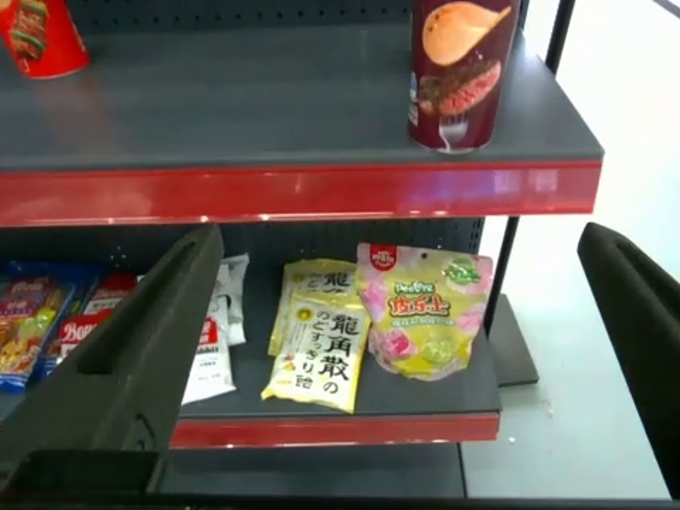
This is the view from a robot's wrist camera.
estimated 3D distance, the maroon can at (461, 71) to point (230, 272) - 57.1cm.
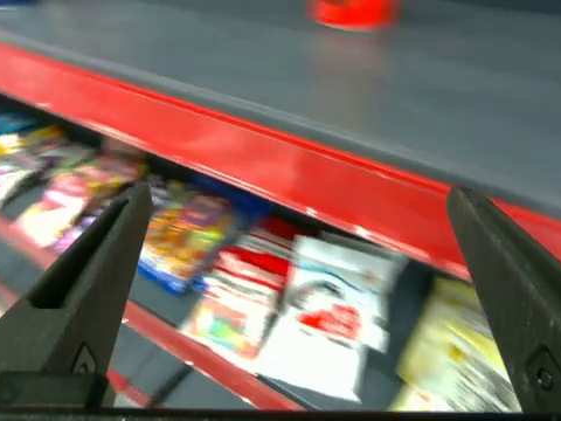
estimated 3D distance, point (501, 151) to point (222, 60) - 19.7cm.
